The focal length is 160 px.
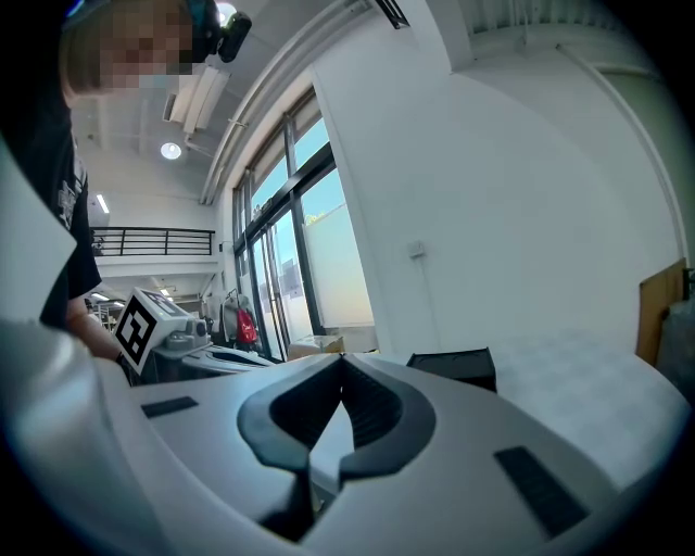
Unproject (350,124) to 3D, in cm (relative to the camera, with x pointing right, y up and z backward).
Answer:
(2.2, 128.6, -109.6)

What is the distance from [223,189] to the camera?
372.0cm

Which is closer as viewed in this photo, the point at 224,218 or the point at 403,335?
the point at 403,335

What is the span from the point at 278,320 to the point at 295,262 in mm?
978

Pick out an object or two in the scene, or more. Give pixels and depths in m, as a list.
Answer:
- box [453, 367]: 0.360 m

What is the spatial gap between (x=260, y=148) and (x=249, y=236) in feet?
6.957

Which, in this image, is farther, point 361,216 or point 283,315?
point 283,315

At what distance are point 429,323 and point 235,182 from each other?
5357mm

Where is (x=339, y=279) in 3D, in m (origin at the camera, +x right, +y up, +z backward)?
(-0.082, -0.034, -1.620)

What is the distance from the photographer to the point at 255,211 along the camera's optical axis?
2.555 metres

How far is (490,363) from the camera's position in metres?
0.304

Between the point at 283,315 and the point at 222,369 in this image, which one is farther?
the point at 283,315

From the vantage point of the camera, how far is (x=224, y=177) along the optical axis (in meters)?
3.452

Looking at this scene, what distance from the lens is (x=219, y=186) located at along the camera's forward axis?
12.160ft

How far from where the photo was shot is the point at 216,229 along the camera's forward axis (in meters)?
3.899

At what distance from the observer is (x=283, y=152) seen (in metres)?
2.392

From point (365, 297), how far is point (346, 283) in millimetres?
231

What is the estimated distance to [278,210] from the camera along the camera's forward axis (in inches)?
88.24
